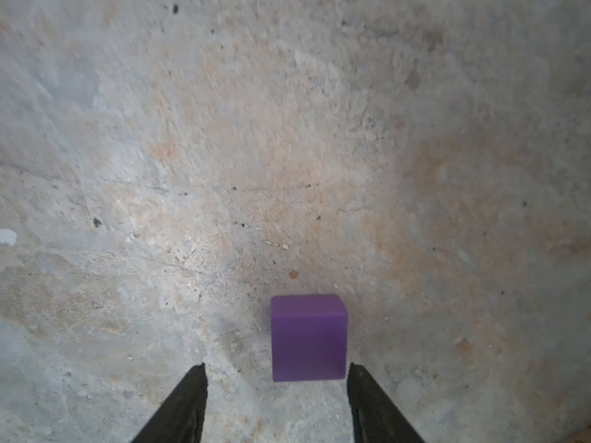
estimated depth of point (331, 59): 0.093 meters
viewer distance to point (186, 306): 0.103 meters
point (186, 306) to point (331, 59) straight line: 0.107 meters
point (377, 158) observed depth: 0.101 meters
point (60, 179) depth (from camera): 0.090 meters
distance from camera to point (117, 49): 0.085 meters
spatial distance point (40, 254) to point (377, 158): 0.140 meters
